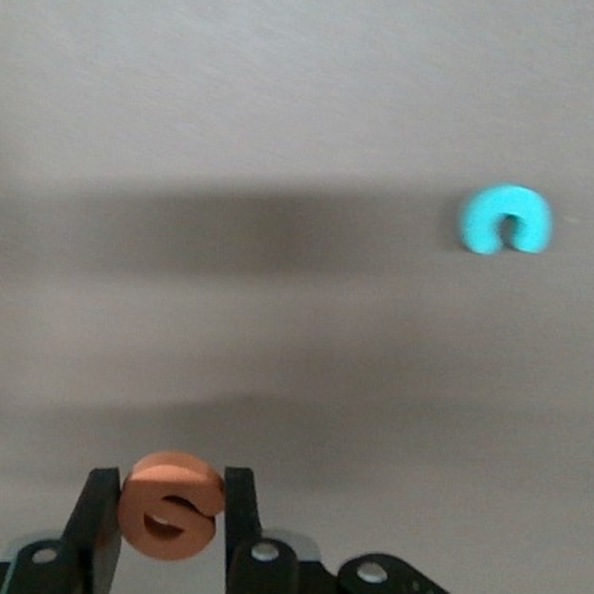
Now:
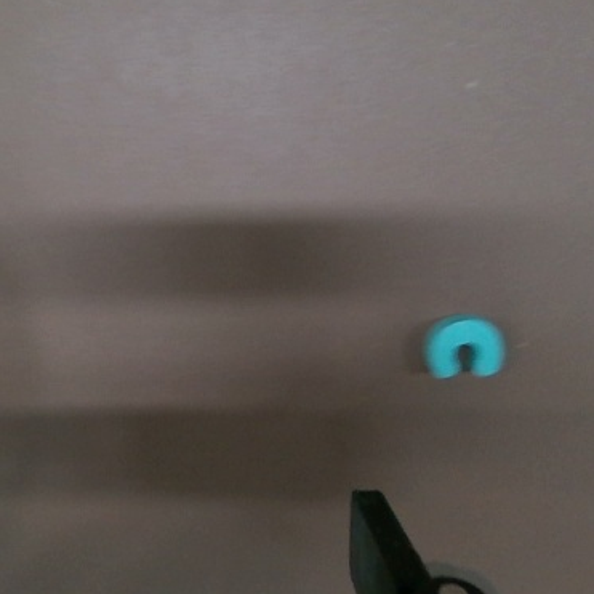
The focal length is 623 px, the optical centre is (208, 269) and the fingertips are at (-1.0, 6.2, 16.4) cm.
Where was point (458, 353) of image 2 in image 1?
[498, 224]
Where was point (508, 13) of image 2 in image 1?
out of view
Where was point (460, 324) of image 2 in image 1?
[502, 191]
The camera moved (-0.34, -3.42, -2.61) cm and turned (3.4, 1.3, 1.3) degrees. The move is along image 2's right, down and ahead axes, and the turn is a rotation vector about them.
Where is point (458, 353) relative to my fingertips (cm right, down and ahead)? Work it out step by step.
Match in image 1: (498, 224)
Lens distortion: small
With the camera's turn undone = (498, 224) rotated by (-3.4, -1.3, -1.3) degrees = (480, 255)
Disparity in y = 255 - 353 = -98 px
Pixels from centre = 255 - 269 = -14 px
Depth = (focal length × move down - pixels from centre × move ahead) / disparity = (623 × (-3.42) - (-14) × (-2.61)) / (-98) = (-2130.66 - 36.54) / (-98) = -2167.2 / (-98) = 22.1 cm
Right of the camera = (x - centre x) × depth / focal length = (458 - 208) × 22.1 / 623 = 8.9 cm
Down from the camera = (y - centre y) × depth / focal length = (353 - 269) × 22.1 / 623 = 3.0 cm
Offset = (right, down, depth) - fingertips = (8.9, 3.0, 22.1) - (-1.0, 6.2, 16.4) = (9.9, -3.2, 5.7) cm
Would the fingertips close on that exact spot? no
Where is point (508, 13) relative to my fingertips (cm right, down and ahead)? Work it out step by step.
Match in image 1: out of view, so can't triangulate
Depth ≈ 20.5 cm
Right of the camera = (x - centre x) × depth / focal length = (508 - 208) × 20.5 / 623 = 9.9 cm
Down from the camera = (y - centre y) × depth / focal length = (13 - 269) × 20.5 / 623 = -8.4 cm
Offset = (right, down, depth) - fingertips = (9.9, -8.4, 20.5) - (-1.0, 6.2, 16.4) = (10.9, -14.6, 4.1) cm
Would the fingertips close on that exact spot? no
